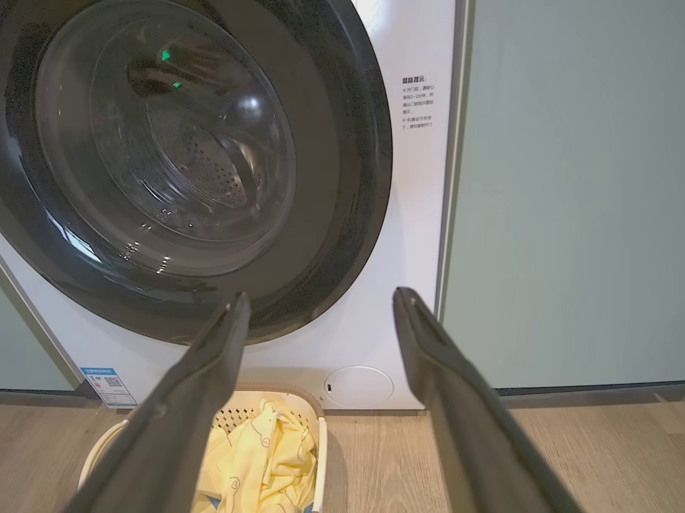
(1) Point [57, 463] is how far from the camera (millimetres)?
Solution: Around 582 millimetres
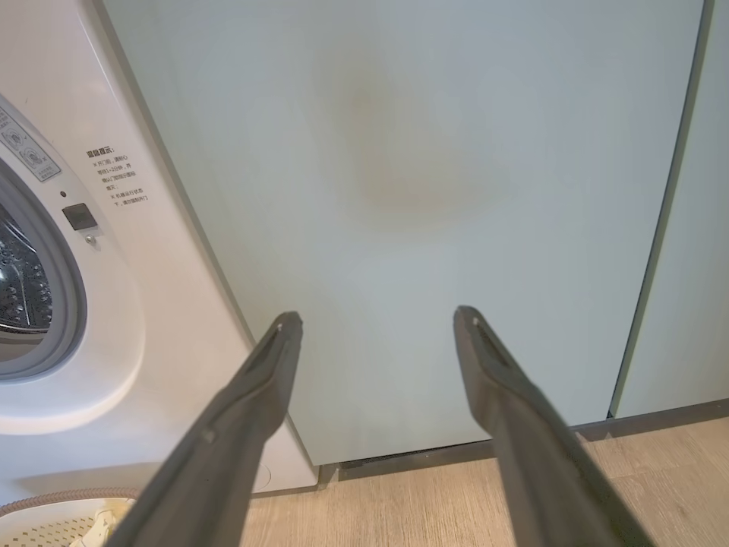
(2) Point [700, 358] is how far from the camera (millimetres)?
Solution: Around 441 millimetres
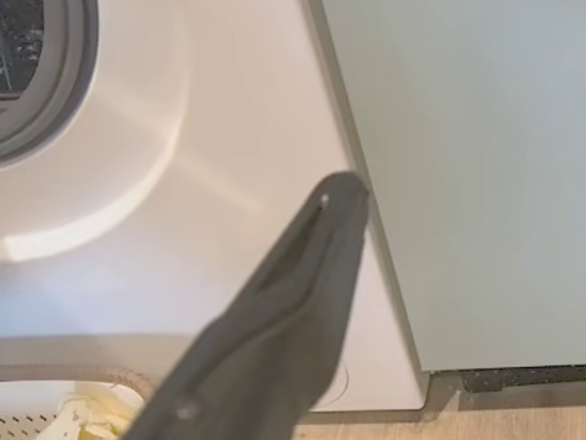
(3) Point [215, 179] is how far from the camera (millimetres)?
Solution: Around 523 millimetres
